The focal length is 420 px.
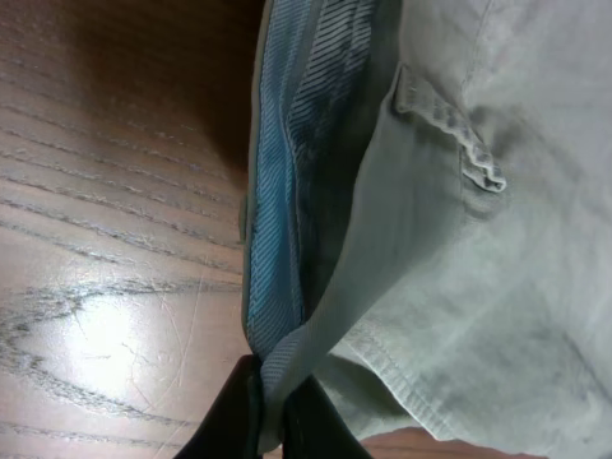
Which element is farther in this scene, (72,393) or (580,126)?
(580,126)

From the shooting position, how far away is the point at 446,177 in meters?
0.18

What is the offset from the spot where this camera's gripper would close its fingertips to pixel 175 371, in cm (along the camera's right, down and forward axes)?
(-4.7, 2.7, 7.8)

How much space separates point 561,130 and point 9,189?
0.755ft

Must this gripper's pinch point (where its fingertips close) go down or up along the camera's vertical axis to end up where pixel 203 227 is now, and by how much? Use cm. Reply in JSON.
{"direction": "up", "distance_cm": 3.5}

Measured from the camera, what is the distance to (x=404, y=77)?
0.531 ft

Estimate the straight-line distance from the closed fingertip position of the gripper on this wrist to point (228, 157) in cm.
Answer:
8.5

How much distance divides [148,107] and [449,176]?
12.5 cm

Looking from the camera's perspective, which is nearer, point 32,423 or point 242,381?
point 242,381

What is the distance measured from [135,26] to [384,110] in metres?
0.09

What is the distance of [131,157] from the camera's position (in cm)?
13.7

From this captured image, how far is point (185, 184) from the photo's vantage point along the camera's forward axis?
14.7 centimetres

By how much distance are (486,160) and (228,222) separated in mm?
117

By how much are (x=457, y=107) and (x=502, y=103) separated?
2.5 cm

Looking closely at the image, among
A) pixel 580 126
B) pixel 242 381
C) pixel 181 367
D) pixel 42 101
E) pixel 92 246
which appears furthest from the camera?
pixel 580 126

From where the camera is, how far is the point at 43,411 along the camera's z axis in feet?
0.51

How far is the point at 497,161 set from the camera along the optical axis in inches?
7.57

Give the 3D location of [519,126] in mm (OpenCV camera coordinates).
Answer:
(95, -46, 193)

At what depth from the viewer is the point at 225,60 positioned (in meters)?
0.14

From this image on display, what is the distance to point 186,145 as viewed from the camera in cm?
14.3

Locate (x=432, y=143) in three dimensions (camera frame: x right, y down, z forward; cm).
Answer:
(5.2, -3.6, 17.6)

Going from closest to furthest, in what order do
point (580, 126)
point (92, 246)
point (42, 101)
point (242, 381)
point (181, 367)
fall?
1. point (242, 381)
2. point (42, 101)
3. point (92, 246)
4. point (181, 367)
5. point (580, 126)

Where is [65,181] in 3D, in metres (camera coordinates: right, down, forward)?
(-0.080, -0.016, 0.131)

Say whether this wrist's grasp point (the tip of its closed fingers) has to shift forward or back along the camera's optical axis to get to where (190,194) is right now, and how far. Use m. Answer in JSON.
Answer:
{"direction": "forward", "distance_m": 0.055}

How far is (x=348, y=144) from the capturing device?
158 mm

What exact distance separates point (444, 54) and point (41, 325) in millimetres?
185
